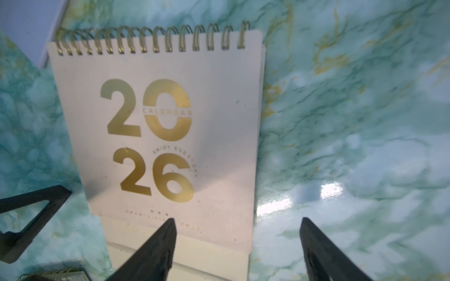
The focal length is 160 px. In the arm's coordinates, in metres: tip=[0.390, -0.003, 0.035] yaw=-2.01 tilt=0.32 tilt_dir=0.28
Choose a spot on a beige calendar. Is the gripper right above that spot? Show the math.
Beige calendar: at (160, 92)
Spot straight below the gripper: (239, 207)
Gap right in the picture: about -0.051 m
Gap up in the picture: about 0.074 m
Picture right, in the arm's axes = (cos(yaw), sin(yaw)) = (cos(-2.01), sin(-2.01)) = (-0.425, -0.905)
Picture up, in the arm's axes = (-sin(yaw), cos(yaw)) = (0.905, -0.425)
Move = gap right * picture right + gap up * picture up = -0.051 * (-0.425, -0.905) + 0.074 * (0.905, -0.425) = (0.089, 0.015) m
Goal = tip + move = (0.390, -0.003) + (0.089, 0.015) = (0.479, 0.012) m
Length of the move = sqrt(0.089^2 + 0.015^2) = 0.090 m
Lined up (within 0.02 m)? 0.090 >= 0.02, so no
